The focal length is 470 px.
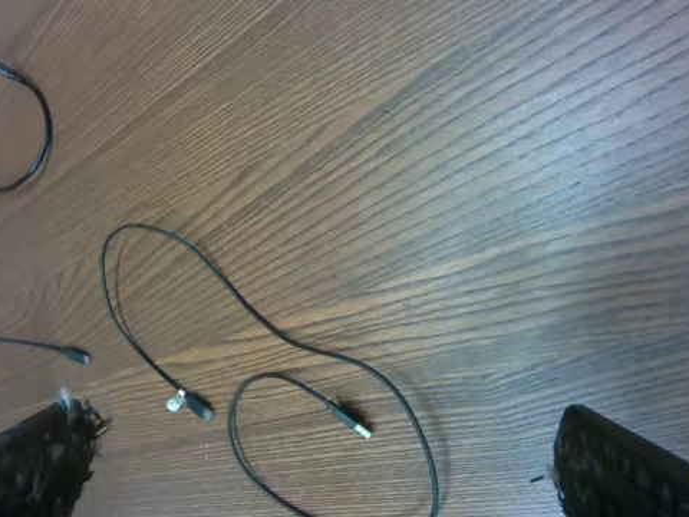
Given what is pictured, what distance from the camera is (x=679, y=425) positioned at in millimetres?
249

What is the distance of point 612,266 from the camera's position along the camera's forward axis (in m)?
0.257

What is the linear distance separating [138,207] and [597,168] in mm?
366

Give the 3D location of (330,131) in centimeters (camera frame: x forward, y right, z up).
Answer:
(32.7, -1.0, 8.9)

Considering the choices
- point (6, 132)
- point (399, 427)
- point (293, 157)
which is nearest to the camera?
point (399, 427)

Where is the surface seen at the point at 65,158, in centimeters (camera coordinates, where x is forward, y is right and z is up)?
(46.3, -28.4, 10.2)

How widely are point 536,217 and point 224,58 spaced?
0.262 meters

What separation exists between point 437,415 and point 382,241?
0.120 meters

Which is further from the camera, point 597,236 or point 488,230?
point 488,230

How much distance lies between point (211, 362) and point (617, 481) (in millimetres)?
359

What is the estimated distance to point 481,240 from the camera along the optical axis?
287mm

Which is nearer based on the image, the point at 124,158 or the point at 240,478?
the point at 240,478

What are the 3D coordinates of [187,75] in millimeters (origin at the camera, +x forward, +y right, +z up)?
(383, -131, 153)

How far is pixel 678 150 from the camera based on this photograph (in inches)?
9.43

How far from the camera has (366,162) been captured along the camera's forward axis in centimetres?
31.7

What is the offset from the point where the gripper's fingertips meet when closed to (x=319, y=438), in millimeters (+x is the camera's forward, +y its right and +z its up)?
(256, -16, -101)

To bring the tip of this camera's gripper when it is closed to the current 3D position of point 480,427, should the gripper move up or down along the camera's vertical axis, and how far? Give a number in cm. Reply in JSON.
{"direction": "down", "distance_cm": 7.2}

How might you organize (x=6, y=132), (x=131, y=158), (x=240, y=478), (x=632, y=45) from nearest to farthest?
(x=632, y=45) < (x=240, y=478) < (x=131, y=158) < (x=6, y=132)

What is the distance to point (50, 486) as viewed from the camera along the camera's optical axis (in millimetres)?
77

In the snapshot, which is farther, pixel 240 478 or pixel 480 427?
pixel 240 478

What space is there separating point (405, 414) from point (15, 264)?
47.6cm

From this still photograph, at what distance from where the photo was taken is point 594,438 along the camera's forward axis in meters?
0.083

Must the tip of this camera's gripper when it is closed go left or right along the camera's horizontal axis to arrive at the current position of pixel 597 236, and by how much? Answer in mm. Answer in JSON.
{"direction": "right", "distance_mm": 142}

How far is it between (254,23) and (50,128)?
269 millimetres

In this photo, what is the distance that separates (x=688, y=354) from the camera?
0.801 ft

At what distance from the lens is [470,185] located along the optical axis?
287 millimetres

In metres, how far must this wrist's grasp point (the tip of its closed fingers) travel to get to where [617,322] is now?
0.223
